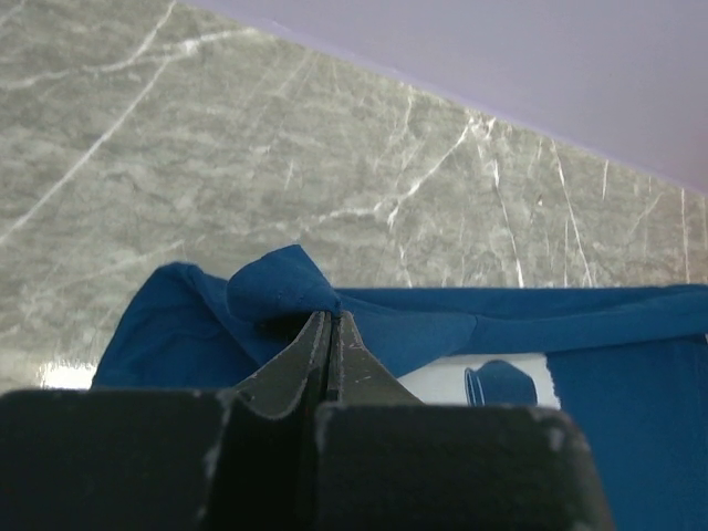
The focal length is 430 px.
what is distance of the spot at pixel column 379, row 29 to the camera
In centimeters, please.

39.0 centimeters

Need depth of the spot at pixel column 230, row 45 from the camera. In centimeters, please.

36.4 centimeters

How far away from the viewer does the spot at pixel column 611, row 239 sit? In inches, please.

19.4 inches

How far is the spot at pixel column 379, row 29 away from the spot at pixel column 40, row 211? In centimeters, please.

31.0 centimeters

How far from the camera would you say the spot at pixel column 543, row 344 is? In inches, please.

15.1 inches

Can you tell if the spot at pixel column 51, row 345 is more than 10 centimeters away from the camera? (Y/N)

Y

